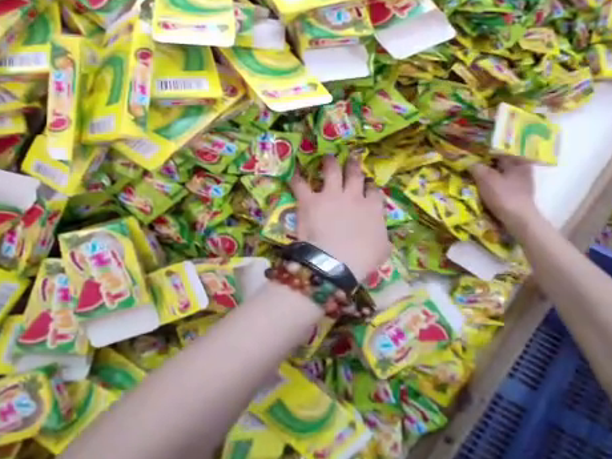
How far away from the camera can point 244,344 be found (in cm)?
27.8

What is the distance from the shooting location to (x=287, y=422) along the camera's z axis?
0.417 metres

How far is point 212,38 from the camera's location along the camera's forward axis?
0.791ft

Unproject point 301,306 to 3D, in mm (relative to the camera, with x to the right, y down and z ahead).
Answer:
(-5, 62, 302)

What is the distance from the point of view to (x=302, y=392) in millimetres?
410

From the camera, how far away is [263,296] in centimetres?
30.0

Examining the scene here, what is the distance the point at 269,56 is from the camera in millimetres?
292

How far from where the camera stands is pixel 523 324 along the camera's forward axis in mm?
486

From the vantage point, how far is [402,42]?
304 mm

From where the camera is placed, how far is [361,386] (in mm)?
450
